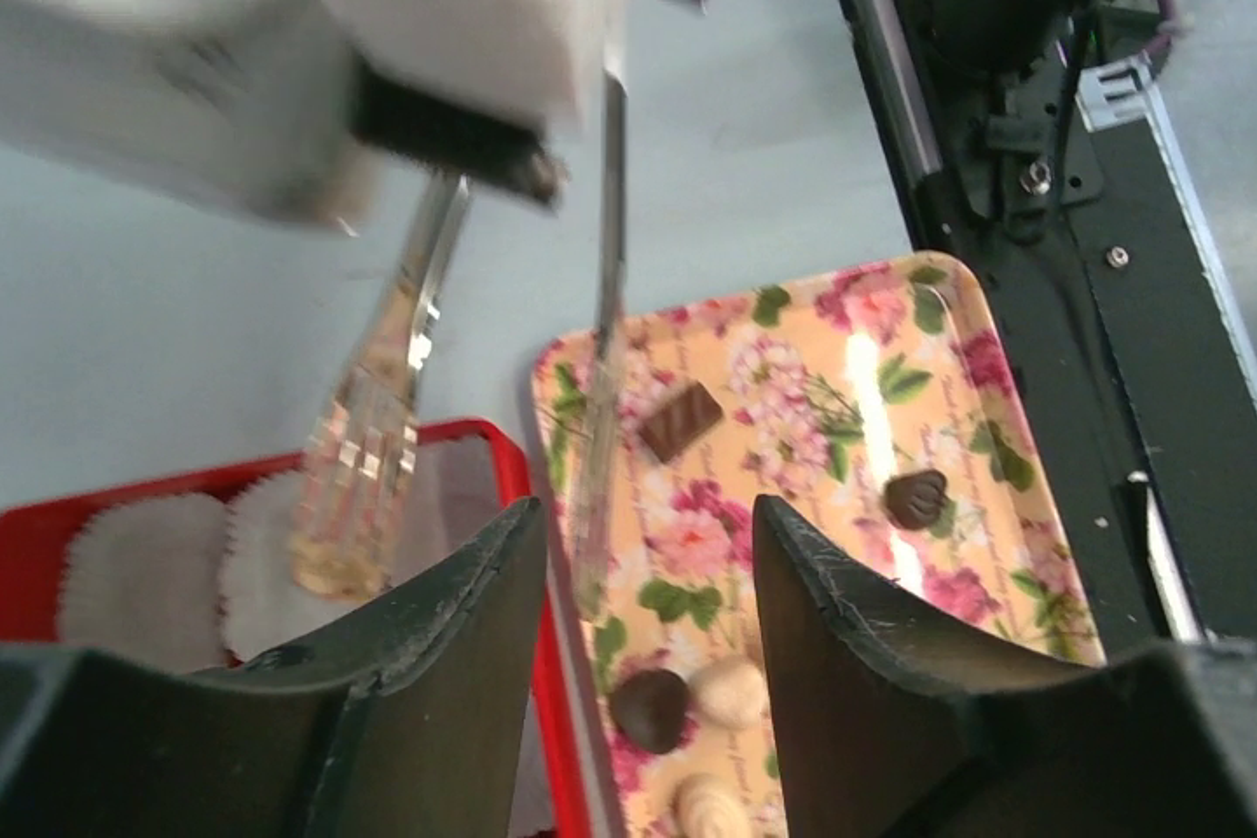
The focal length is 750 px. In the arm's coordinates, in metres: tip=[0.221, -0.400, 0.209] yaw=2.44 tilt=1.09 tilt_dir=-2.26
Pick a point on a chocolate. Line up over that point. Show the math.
Chocolate: at (652, 693)
Where the gripper would land: (654, 549)
Offset right in the image ≈ -0.001 m
Offset up in the image ≈ -0.060 m
Image right, in the arm's axes = (cos(yaw), sin(yaw)) = (cos(2.44), sin(2.44)) = (-0.764, 0.645)
Image up, in the arm's axes = (-sin(yaw), cos(yaw)) = (-0.645, -0.764)
Move = offset right * image right + offset up * image up = -0.001 * (-0.764, 0.645) + (-0.060) * (-0.645, -0.764) = (0.039, 0.045) m
New position = tip + move = (0.221, -0.400) + (0.039, 0.045) = (0.260, -0.355) m
Distance to move = sqrt(0.039^2 + 0.045^2) = 0.060 m
Lined up already (within 0.02 m)? 0.060 >= 0.02, so no
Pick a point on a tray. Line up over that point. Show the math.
Tray: at (847, 362)
Where the gripper would land: (654, 549)
Offset right in the image ≈ 0.092 m
Offset up in the image ≈ 0.087 m
Image right, in the arm's axes = (cos(yaw), sin(yaw)) = (cos(2.44), sin(2.44)) = (-0.764, 0.645)
Image up, in the arm's axes = (-sin(yaw), cos(yaw)) = (-0.645, -0.764)
Move = offset right * image right + offset up * image up = 0.092 * (-0.764, 0.645) + 0.087 * (-0.645, -0.764) = (-0.126, -0.007) m
New position = tip + move = (0.221, -0.400) + (-0.126, -0.007) = (0.095, -0.407) m
Distance to move = sqrt((-0.126)^2 + (-0.007)^2) = 0.126 m
Lined up already (within 0.02 m)? 0.126 >= 0.02, so no
